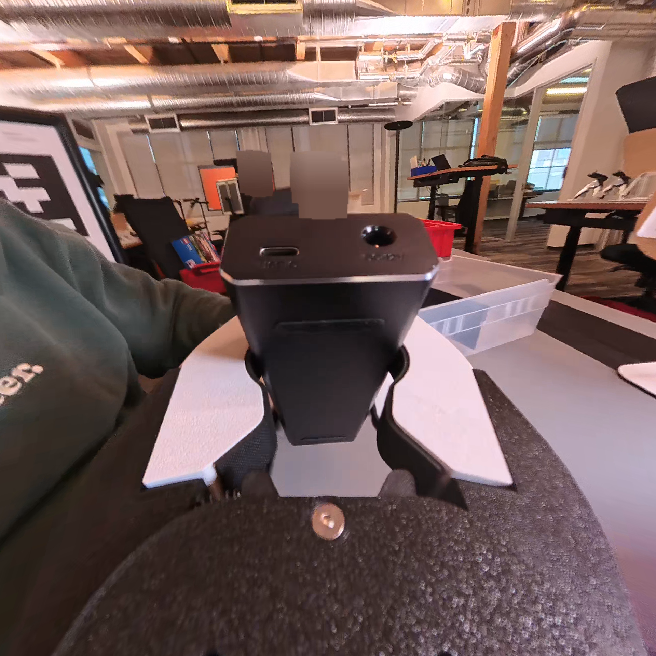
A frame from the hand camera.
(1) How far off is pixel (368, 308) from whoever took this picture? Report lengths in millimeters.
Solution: 75 mm
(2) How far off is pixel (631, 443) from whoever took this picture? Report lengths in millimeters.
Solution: 260 mm
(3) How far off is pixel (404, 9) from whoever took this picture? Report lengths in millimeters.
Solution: 2801 mm
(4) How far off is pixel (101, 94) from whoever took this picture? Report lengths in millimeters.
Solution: 4338 mm
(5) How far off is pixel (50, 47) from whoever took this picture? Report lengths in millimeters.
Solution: 3132 mm
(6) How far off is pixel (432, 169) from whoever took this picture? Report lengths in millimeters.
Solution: 3491 mm
